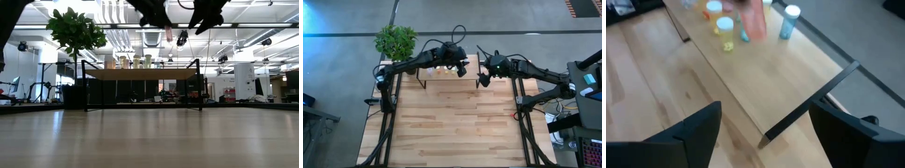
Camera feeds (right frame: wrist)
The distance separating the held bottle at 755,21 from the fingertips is 14 centimeters.
